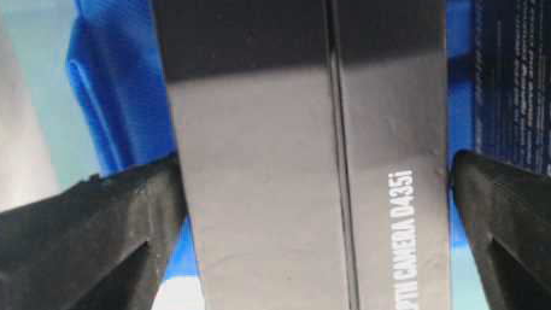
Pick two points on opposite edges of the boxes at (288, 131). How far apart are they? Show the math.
Actual span: about 5.2 cm
Edge pixels: (176, 134), (447, 127)
Span in the image = sqrt((447 - 176)^2 + (134 - 127)^2) = 271 px
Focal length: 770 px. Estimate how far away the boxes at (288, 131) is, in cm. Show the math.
Distance = focal length * actual span / span in the image = 770 * 5.2 / 271 = 14.8 cm
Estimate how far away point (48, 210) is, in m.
0.123
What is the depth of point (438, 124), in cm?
14.7
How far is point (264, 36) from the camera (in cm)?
13.7
